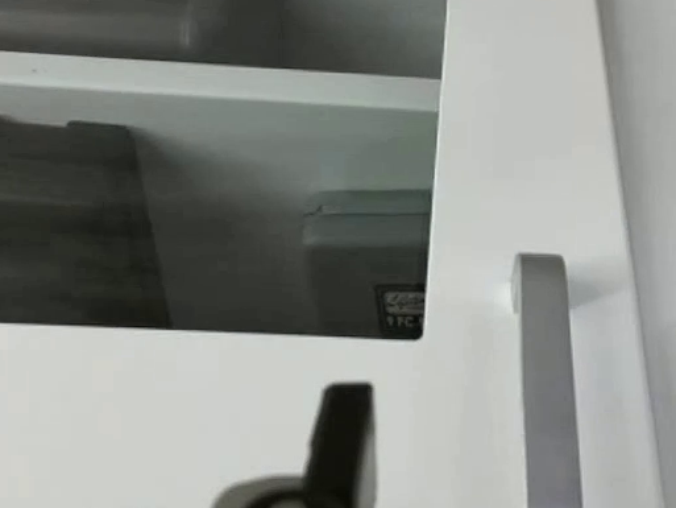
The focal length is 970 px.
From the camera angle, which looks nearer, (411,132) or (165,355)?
(165,355)

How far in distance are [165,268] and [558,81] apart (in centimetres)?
26.9

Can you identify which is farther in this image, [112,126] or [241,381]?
[112,126]

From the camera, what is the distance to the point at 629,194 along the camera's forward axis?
33.6cm

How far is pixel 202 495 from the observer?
0.768 ft

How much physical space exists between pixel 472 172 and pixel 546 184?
25 mm

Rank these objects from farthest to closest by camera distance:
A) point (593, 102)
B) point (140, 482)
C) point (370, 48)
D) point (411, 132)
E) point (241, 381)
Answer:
point (370, 48), point (411, 132), point (593, 102), point (241, 381), point (140, 482)

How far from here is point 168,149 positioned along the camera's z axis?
19.78 inches

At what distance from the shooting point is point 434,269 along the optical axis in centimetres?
28.6

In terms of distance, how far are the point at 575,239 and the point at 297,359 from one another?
0.10 metres

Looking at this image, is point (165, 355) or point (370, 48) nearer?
point (165, 355)

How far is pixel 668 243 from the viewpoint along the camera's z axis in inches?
12.52

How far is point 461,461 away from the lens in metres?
0.24

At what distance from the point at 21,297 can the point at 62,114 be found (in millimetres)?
93

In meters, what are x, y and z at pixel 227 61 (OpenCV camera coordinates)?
(-0.064, -0.114, 0.599)

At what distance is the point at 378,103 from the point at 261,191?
8.2 cm

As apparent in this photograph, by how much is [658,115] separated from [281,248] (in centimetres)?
23.1

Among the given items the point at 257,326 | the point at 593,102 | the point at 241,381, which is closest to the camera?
the point at 241,381

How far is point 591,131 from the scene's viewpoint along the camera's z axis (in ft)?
1.09

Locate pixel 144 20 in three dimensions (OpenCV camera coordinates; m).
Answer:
(-0.112, -0.137, 0.603)

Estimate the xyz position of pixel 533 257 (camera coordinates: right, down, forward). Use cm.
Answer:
(5.3, 0.1, 26.0)

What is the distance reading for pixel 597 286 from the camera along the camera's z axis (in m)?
0.28

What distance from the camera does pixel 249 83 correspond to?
0.49 m
